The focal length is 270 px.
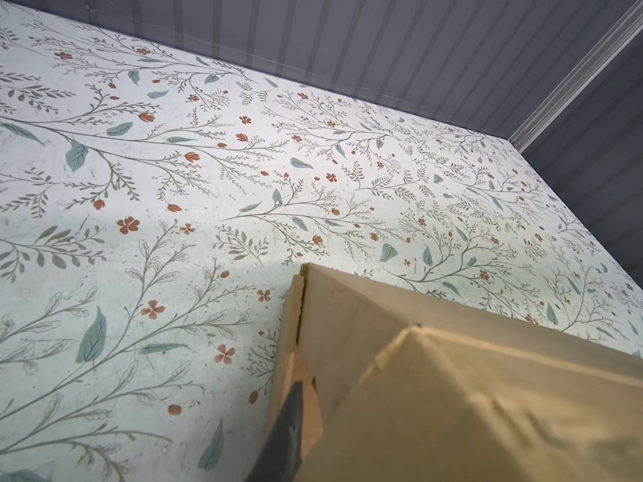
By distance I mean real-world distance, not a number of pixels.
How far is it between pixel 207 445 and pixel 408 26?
2.129 ft

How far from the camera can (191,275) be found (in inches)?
9.10

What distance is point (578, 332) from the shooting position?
361mm

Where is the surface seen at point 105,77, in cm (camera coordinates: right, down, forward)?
(-26.1, -18.6, 33.5)

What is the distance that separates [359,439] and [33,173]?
32.2 cm

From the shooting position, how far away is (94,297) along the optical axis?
0.653 ft

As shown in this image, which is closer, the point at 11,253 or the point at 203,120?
the point at 11,253

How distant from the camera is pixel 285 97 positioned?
0.454 metres

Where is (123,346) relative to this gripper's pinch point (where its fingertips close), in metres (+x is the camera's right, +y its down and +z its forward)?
(-0.136, 0.017, 0.094)

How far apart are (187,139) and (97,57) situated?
16.7 centimetres

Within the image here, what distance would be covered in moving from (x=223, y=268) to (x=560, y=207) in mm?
718

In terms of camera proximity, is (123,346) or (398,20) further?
(398,20)

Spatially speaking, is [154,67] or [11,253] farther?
[154,67]

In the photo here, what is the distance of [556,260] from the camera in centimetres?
45.3

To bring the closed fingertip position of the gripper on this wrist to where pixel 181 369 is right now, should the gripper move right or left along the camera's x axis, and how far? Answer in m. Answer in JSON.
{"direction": "left", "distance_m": 0.099}

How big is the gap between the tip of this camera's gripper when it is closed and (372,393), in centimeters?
3.8

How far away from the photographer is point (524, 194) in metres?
0.563

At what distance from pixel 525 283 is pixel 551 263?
4.31 inches

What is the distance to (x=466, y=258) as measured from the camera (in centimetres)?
37.4

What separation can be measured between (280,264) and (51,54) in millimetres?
361

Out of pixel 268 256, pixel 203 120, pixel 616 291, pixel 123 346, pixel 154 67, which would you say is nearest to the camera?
pixel 123 346

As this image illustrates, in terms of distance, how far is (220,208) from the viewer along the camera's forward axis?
0.923 feet

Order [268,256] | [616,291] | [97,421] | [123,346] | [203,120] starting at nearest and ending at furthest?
1. [97,421]
2. [123,346]
3. [268,256]
4. [203,120]
5. [616,291]

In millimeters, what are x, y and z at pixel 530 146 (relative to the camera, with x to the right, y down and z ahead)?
(607, -256, 768)

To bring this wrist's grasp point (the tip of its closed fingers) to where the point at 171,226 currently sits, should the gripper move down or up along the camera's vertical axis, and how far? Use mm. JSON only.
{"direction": "up", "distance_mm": 64}

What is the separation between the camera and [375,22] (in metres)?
0.495

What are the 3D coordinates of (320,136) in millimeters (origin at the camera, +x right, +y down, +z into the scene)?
(-1, -152, 422)
